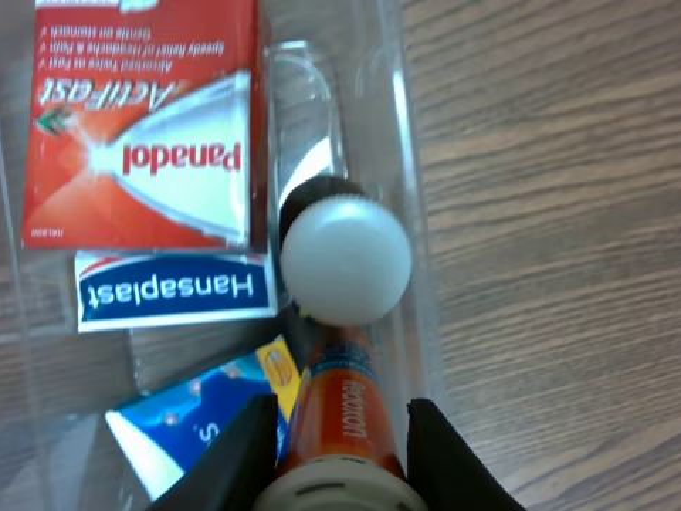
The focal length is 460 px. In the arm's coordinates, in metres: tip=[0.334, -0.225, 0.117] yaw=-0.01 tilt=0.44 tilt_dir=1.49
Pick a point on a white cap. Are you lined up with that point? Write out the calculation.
White cap: at (345, 250)
Going straight down, the gripper lands at: (335, 419)
Gap right in the image ≈ 0.002 m
Gap up in the image ≈ 0.035 m
Image right, in the arm's axes = (cos(yaw), sin(yaw)) = (cos(-0.01), sin(-0.01)) = (1.000, -0.010)
Image up, in the arm's axes = (-sin(yaw), cos(yaw)) = (0.010, 1.000)
Move = gap right × image right + gap up × image up = 0.002 × (1.000, -0.010) + 0.035 × (0.010, 1.000) = (0.002, 0.035) m
Target = tip + move = (0.334, -0.225) + (0.002, 0.035) = (0.336, -0.190) m
Distance to move = √(0.002² + 0.035²) = 0.035 m
Lined up (within 0.02 m)? 0.035 ≥ 0.02, so no
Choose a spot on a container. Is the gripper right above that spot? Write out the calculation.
Container: at (27, 381)
Going straight down, the gripper lands at: (335, 419)
Gap right in the image ≈ -0.144 m
Gap up in the image ≈ -0.028 m, after correcting for the viewing angle (in raw pixels, the point is above the landing spot)
Image right, in the arm's axes = (cos(yaw), sin(yaw)) = (cos(-0.01), sin(-0.01)) = (1.000, -0.010)
Image up, in the arm's axes = (-sin(yaw), cos(yaw)) = (0.010, 1.000)
Move = gap right × image right + gap up × image up = -0.144 × (1.000, -0.010) + (-0.028) × (0.010, 1.000) = (-0.144, -0.027) m
Target = tip + move = (0.334, -0.225) + (-0.144, -0.027) = (0.190, -0.252) m
Distance to move = √((-0.144)² + (-0.027)²) = 0.147 m
Lined up (within 0.02 m)? 0.147 ≥ 0.02, so no
